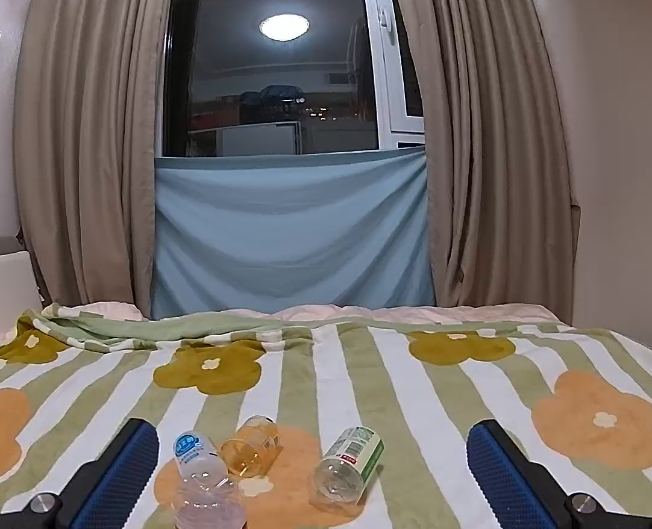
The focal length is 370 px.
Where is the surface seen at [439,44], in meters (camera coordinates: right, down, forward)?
(0.424, -0.835, 1.153)

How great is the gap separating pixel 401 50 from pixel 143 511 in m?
1.61

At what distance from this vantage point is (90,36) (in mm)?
949

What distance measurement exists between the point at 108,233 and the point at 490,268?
54.08 inches

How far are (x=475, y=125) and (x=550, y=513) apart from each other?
4.442ft

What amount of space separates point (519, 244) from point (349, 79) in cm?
94.7

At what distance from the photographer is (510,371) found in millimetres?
596

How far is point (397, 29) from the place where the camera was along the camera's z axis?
1278mm

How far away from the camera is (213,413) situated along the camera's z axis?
0.54 metres

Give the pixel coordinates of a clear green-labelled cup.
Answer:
(349, 464)

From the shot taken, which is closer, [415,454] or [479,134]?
[415,454]

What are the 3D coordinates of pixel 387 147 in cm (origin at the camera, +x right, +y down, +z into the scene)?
(23.5, -45.5, 135.6)

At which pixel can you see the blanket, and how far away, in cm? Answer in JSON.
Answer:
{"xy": [429, 389], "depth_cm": 57.5}

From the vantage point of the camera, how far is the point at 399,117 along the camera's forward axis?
1344 millimetres

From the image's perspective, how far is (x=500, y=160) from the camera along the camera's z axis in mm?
1248

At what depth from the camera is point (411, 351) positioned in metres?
0.71

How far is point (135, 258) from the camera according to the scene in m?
1.15

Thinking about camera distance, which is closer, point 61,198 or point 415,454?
point 415,454

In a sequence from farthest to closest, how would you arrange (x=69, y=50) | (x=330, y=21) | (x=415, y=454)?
1. (x=330, y=21)
2. (x=69, y=50)
3. (x=415, y=454)
